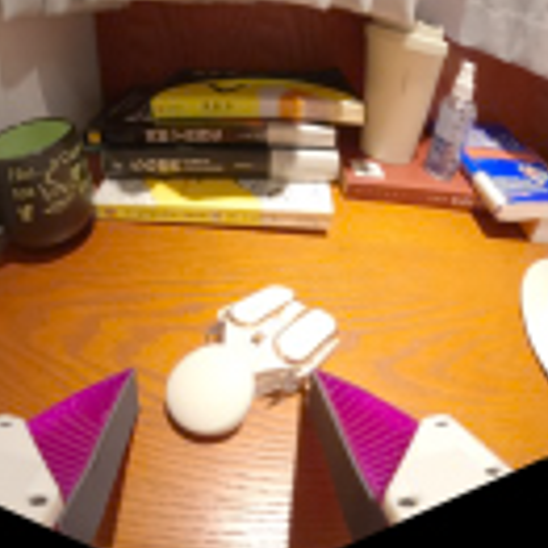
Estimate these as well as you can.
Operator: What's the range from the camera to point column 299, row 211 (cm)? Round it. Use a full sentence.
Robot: In camera coordinates, point column 299, row 211 has a depth of 33 centimeters.
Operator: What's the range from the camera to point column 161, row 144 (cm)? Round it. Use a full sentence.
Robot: The depth of point column 161, row 144 is 33 centimeters.
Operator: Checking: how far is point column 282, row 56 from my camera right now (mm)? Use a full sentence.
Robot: From the lens, point column 282, row 56 is about 435 millimeters away.
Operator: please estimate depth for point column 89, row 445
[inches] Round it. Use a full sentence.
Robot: From the lens, point column 89, row 445 is about 4 inches away.
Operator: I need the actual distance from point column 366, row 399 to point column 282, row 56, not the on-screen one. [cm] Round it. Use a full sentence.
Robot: Measured point to point, point column 366, row 399 and point column 282, row 56 are 45 centimeters apart.
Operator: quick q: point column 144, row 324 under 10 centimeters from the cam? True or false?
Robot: false
